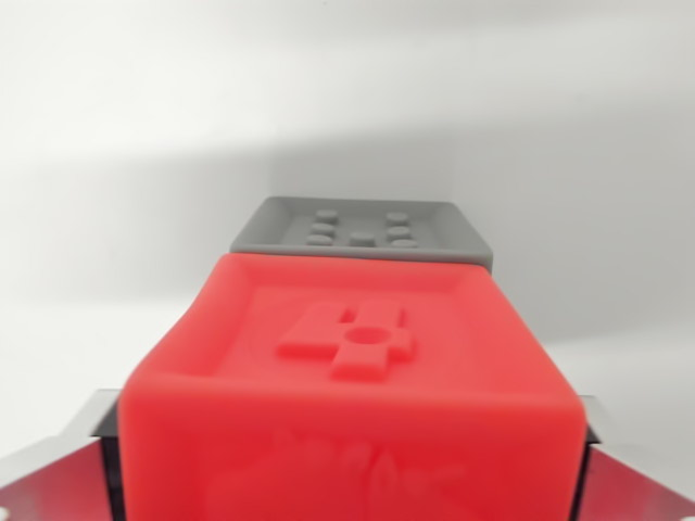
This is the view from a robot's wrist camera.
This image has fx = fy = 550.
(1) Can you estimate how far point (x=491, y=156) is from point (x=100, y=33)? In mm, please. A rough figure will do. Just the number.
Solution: 112
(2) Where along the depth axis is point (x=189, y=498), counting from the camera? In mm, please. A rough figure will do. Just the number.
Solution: 74
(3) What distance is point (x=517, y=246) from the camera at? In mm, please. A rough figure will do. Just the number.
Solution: 165
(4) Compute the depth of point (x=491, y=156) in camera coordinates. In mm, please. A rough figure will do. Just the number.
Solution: 157
